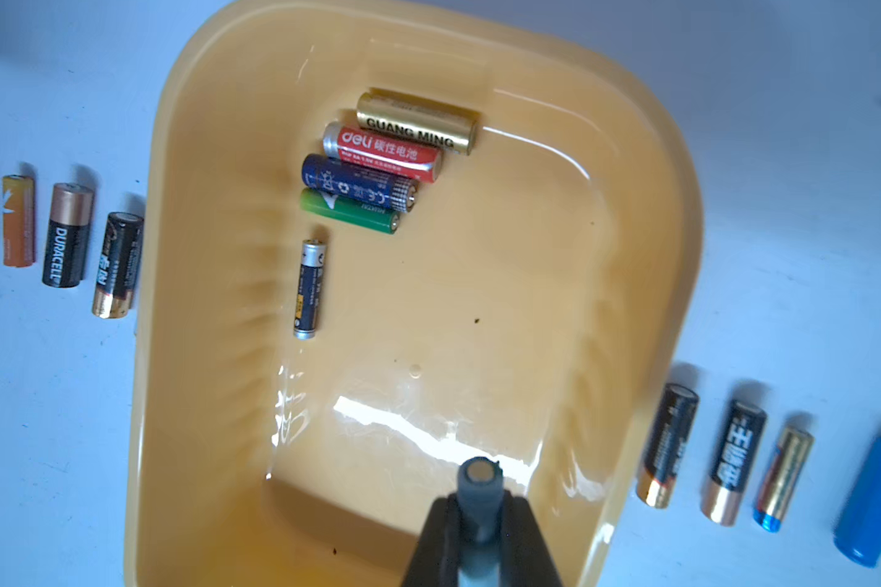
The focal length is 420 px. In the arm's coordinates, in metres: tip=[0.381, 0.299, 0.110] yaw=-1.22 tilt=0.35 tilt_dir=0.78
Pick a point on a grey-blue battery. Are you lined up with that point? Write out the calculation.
Grey-blue battery: pixel (481, 477)
Spot straight below the gripper: (474, 519)
Gap right in the picture ≈ 0.003 m
Gap up in the picture ≈ 0.013 m
Picture right, in the arm's axes = (cos(yaw), sin(yaw)) = (cos(-1.22), sin(-1.22)) = (0.344, -0.939)
Picture up, in the arm's axes = (-sin(yaw), cos(yaw)) = (0.939, 0.344)
Move = gap right · picture right + gap up · picture up = 0.003 · (0.344, -0.939) + 0.013 · (0.939, 0.344) = (0.013, 0.002) m
Target = tip + move = (0.381, 0.299) + (0.013, 0.002) = (0.394, 0.301) m
Length of the move = √(0.013² + 0.002²) = 0.013 m
Lined up (within 0.02 m)? 0.013 < 0.02, so yes
